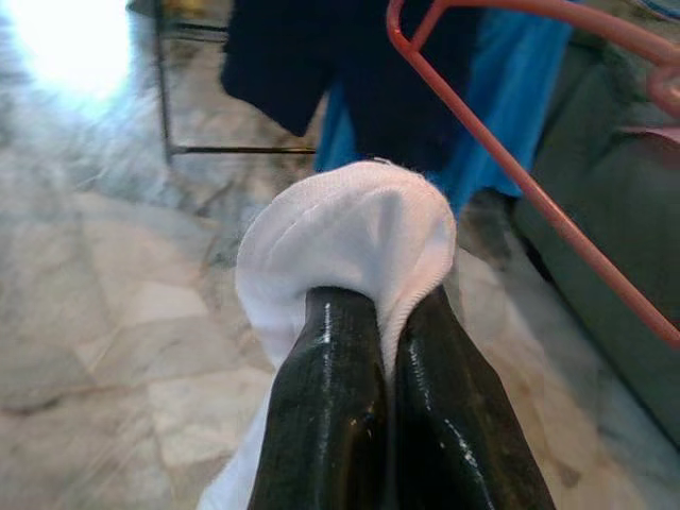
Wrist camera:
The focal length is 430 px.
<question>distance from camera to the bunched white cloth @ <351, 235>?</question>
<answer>It's about 8 centimetres away.</answer>
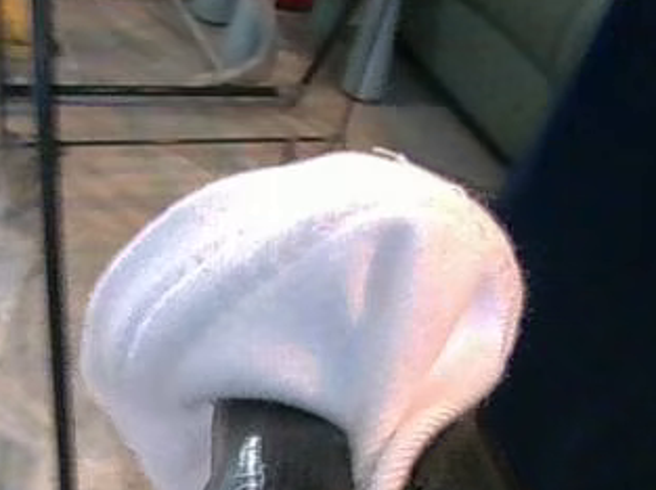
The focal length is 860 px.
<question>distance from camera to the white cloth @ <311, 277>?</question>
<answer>It's about 7 centimetres away.</answer>
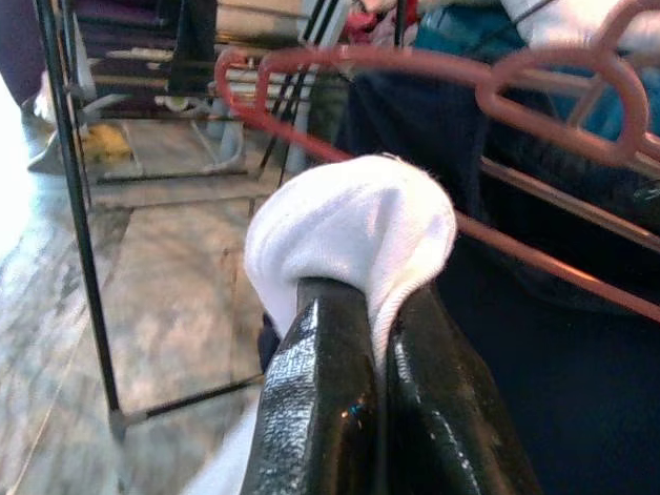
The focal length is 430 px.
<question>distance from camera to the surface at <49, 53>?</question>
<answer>It's about 55 centimetres away.</answer>
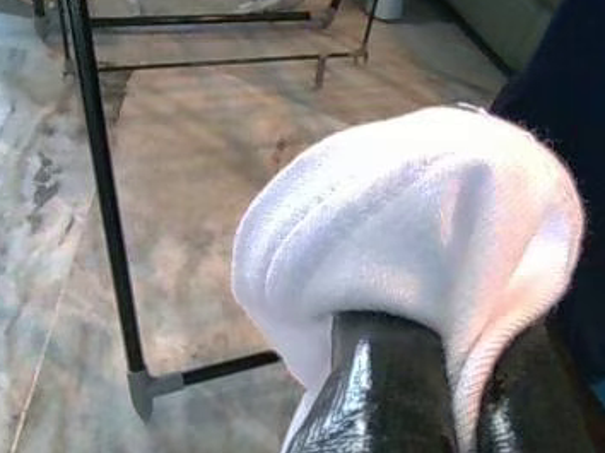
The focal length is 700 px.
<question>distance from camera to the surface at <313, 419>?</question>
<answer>It's about 7 centimetres away.</answer>
